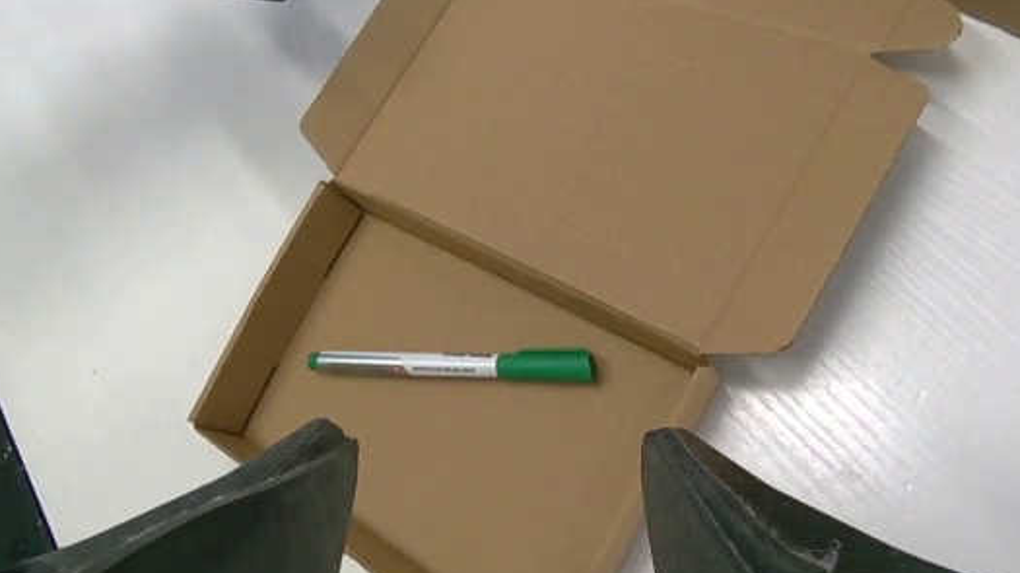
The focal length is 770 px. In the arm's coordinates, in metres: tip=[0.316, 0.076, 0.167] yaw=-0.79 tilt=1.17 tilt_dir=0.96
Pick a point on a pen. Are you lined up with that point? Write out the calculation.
Pen: at (566, 366)
Going straight down, the gripper lands at: (665, 494)
Offset right in the picture ~ -0.034 m
Offset up in the picture ~ 0.051 m
Picture right, in the arm's axes = (cos(yaw), sin(yaw)) = (cos(-0.79), sin(-0.79)) = (0.704, -0.710)
Picture up, in the arm's axes = (-sin(yaw), cos(yaw)) = (0.710, 0.704)
Move = offset right * picture right + offset up * picture up = -0.034 * (0.704, -0.710) + 0.051 * (0.710, 0.704) = (0.012, 0.060) m
Target = tip + move = (0.316, 0.076) + (0.012, 0.060) = (0.328, 0.136) m
Distance to move = sqrt(0.012**2 + 0.060**2) = 0.061 m
Lined up (within 0.02 m)? 0.061 >= 0.02, so no
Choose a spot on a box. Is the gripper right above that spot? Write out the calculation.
Box: at (614, 142)
Going straight down, the gripper lands at: (665, 494)
Offset right in the picture ~ -0.007 m
Offset up in the picture ~ 0.136 m
Picture right, in the arm's axes = (cos(yaw), sin(yaw)) = (cos(-0.79), sin(-0.79)) = (0.704, -0.710)
Picture up, in the arm's axes = (-sin(yaw), cos(yaw)) = (0.710, 0.704)
Move = offset right * picture right + offset up * picture up = -0.007 * (0.704, -0.710) + 0.136 * (0.710, 0.704) = (0.092, 0.101) m
Target = tip + move = (0.316, 0.076) + (0.092, 0.101) = (0.408, 0.177) m
Distance to move = sqrt(0.092**2 + 0.101**2) = 0.137 m
Lined up (within 0.02 m)? 0.137 >= 0.02, so no
